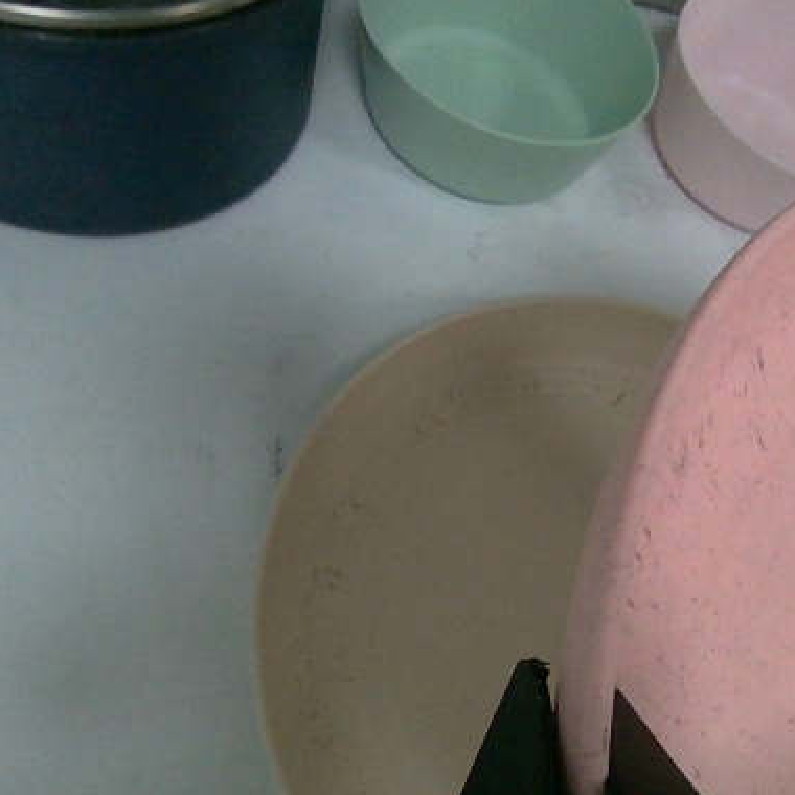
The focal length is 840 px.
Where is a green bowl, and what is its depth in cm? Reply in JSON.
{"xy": [507, 82], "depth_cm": 35.2}
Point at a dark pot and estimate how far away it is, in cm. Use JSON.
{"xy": [70, 103], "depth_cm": 21.6}
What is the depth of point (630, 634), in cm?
11.8
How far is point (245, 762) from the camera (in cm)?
22.0
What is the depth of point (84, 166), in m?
0.239
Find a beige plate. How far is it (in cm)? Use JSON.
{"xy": [425, 586], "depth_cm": 24.4}
